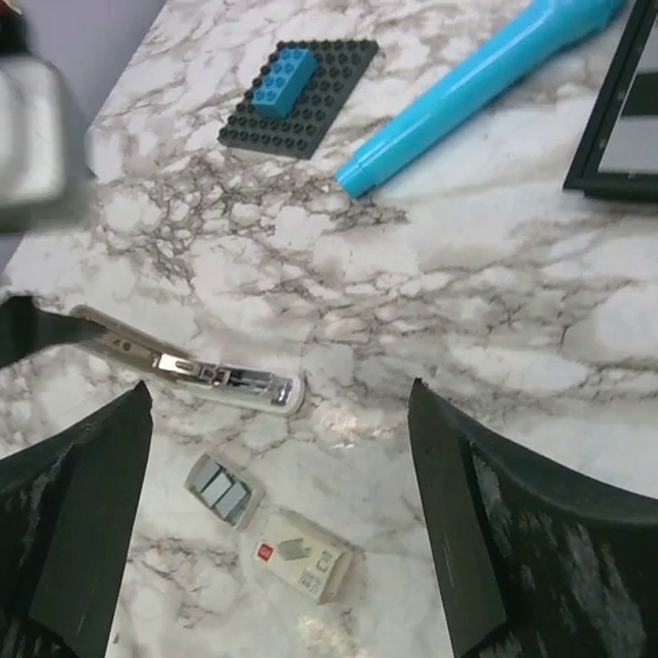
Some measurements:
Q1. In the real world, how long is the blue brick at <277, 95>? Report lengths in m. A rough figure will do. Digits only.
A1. 0.07

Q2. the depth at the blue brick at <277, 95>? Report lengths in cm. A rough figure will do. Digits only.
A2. 49

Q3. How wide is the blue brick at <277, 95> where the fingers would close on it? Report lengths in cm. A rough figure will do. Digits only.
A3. 3

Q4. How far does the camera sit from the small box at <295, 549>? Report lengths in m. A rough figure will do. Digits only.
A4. 0.31

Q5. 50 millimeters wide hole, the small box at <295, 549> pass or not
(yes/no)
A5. Yes

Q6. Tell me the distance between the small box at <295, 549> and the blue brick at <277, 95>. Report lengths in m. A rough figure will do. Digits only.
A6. 0.38

